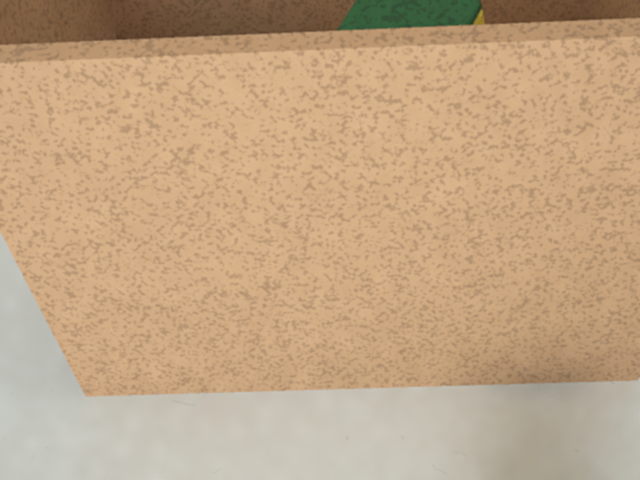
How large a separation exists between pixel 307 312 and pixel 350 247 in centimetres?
5.1

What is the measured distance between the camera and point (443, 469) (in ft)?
1.313

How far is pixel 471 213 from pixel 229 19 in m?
0.224

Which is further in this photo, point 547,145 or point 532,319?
point 532,319

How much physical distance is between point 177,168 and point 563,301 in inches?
7.52

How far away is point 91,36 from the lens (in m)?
0.436

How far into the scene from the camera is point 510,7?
1.550 feet

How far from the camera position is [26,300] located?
48.4 centimetres

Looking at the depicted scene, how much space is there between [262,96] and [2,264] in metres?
0.293

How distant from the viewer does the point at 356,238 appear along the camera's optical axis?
0.341 meters

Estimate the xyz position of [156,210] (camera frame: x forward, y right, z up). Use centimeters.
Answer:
(32.7, -6.7, 1.2)

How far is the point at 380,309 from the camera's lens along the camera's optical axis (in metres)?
0.379

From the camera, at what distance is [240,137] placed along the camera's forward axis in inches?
11.71

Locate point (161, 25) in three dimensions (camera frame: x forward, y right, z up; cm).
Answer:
(48.0, -9.5, 12.9)

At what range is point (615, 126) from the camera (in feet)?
0.967

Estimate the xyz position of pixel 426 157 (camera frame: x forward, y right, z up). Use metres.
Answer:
(0.306, 0.041, 0.032)

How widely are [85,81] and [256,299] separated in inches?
5.37

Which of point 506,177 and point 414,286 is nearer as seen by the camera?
point 506,177

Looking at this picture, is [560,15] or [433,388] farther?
[560,15]

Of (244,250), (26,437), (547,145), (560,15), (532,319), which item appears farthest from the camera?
(560,15)

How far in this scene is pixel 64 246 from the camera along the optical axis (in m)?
0.343

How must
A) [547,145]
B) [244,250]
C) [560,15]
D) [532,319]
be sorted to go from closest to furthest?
[547,145] → [244,250] → [532,319] → [560,15]

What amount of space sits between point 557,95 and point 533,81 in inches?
0.46
